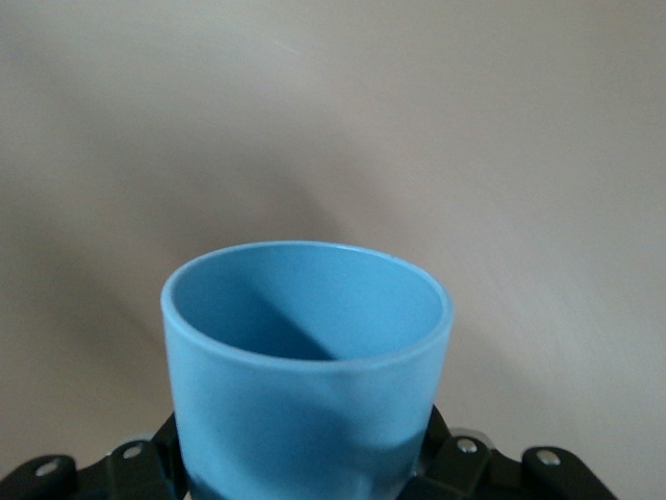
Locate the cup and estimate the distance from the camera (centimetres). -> (308, 365), 8.4 cm
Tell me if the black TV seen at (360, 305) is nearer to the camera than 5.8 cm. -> I can't answer that: there isn't a black TV in the photo.
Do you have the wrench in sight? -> Nope
